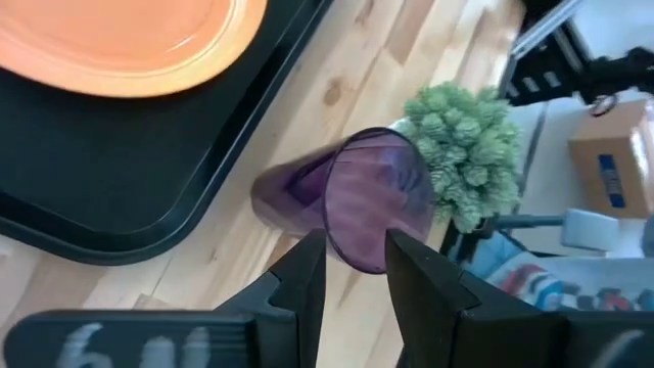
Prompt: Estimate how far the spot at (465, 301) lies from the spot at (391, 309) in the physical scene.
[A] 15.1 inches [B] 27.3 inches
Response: [A] 15.1 inches

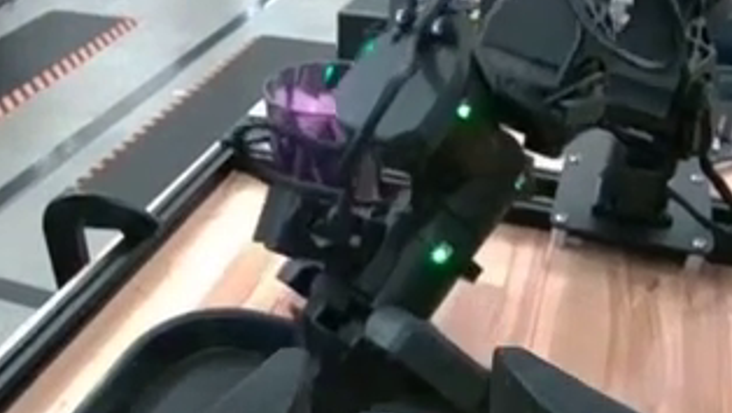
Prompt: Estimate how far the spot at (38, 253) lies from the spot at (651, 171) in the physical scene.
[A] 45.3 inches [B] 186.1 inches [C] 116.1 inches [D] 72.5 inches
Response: [D] 72.5 inches

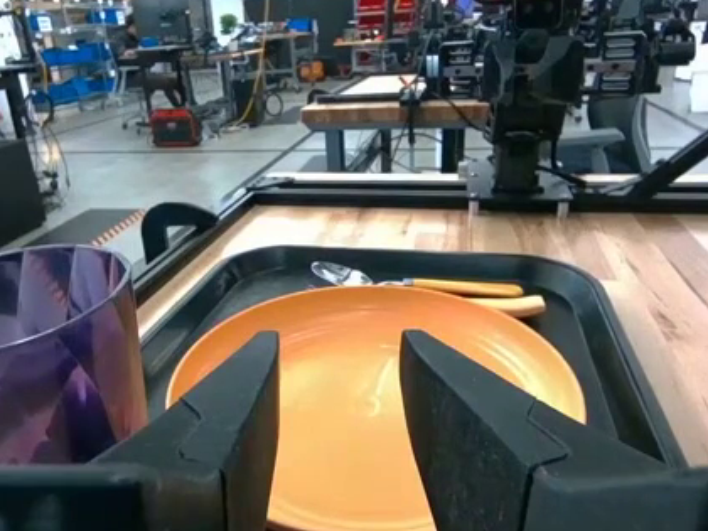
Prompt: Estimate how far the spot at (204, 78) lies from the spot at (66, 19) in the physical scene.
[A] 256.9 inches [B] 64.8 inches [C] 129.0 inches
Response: [B] 64.8 inches

